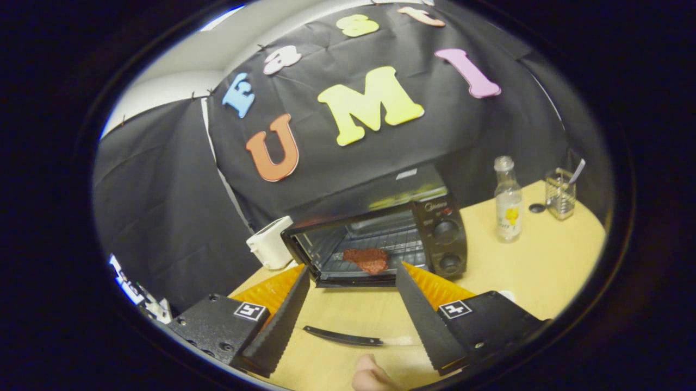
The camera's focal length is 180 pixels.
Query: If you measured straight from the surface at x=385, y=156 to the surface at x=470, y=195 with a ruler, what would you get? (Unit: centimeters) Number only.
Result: 37.9
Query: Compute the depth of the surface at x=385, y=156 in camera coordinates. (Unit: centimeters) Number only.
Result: 62.4
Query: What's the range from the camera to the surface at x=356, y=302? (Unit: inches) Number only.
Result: 12.4
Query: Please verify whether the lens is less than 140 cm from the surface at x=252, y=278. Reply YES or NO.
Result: YES
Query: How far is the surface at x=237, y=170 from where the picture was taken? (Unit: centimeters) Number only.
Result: 85.2
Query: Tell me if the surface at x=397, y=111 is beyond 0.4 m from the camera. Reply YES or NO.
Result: YES
